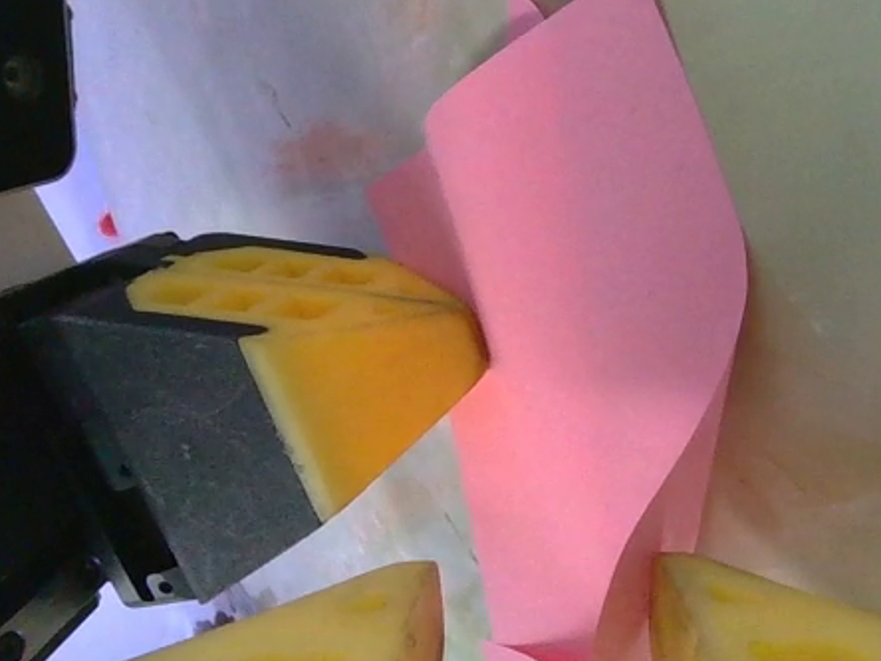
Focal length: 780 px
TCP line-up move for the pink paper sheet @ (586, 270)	0 in right, 1 in up
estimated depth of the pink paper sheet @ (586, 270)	4 in
